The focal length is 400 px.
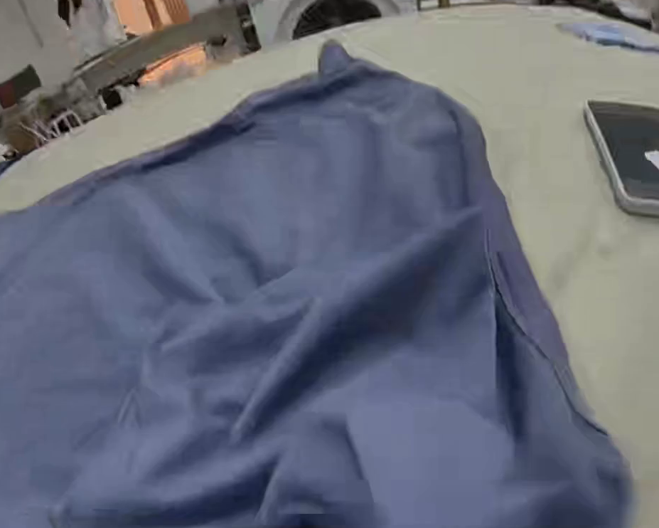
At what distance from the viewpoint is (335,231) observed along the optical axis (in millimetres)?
234

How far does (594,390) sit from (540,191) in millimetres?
138

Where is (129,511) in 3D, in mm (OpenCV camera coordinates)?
(-90, 98, 137)

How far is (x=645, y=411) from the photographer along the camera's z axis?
112 mm

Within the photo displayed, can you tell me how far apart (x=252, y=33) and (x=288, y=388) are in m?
1.79

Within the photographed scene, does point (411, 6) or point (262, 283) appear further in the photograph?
point (411, 6)

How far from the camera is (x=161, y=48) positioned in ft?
4.83

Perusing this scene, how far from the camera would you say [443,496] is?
0.08 meters

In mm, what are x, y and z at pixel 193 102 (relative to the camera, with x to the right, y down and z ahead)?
(-234, -278, 644)

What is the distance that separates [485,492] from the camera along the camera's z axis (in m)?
0.08

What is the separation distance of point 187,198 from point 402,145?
0.582ft

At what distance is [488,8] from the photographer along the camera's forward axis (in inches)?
34.69

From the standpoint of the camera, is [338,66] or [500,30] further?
[500,30]

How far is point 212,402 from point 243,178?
0.668 ft

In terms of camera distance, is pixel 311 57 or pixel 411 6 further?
pixel 411 6

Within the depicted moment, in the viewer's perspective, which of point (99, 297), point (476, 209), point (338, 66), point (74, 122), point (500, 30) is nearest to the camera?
point (476, 209)

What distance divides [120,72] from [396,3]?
3.771 ft

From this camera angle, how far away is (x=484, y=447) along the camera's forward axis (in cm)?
8.9

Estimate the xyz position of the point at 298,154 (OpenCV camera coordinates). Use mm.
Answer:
(-26, -89, 326)

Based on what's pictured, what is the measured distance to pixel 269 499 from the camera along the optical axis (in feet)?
0.31

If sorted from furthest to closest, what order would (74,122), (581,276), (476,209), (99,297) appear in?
(74,122) → (99,297) → (476,209) → (581,276)

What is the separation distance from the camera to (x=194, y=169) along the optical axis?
14.65 inches

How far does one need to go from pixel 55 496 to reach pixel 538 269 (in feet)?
0.88
